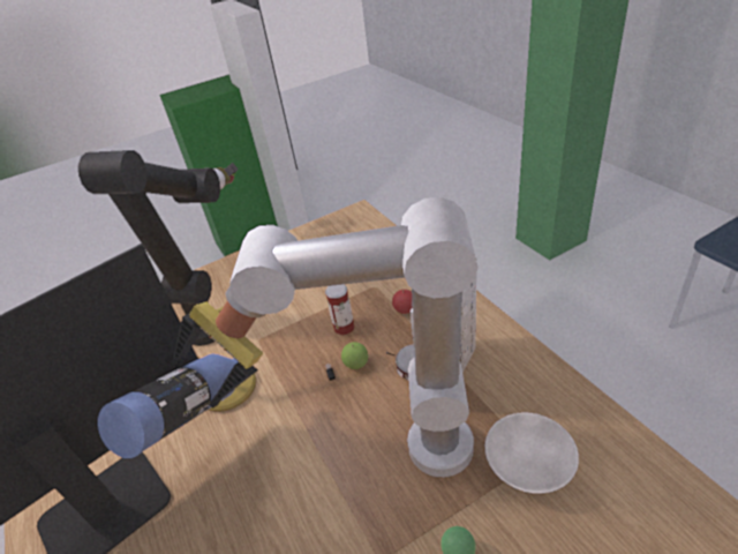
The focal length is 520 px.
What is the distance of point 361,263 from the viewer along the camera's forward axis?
726mm

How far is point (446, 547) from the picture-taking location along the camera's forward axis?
2.782ft

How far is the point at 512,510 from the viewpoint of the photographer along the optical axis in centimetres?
92.6

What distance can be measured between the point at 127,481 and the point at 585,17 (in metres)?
2.197

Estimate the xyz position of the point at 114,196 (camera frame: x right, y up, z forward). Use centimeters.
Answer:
(-49.6, 15.6, 102.3)

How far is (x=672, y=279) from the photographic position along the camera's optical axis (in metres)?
2.587

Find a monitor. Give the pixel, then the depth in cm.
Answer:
[65, 396], 86.0 cm

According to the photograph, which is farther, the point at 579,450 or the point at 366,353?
the point at 366,353

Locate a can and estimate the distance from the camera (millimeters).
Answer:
(340, 309), 1246 millimeters

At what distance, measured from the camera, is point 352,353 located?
118.2cm

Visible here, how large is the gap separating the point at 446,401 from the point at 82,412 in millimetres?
617

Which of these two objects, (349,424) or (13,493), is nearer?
(13,493)

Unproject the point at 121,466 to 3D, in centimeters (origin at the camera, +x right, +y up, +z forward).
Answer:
(-51.0, -39.1, 108.2)

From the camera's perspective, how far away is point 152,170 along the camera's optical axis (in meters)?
1.080

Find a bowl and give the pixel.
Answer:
(532, 453)

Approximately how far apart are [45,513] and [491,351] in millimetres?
977

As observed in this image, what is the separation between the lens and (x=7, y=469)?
843 mm

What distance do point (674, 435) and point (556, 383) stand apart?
1.174 metres

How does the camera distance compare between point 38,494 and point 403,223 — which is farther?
point 38,494

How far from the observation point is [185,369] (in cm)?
90.3

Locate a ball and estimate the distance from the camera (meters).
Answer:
(458, 541), 0.843 meters
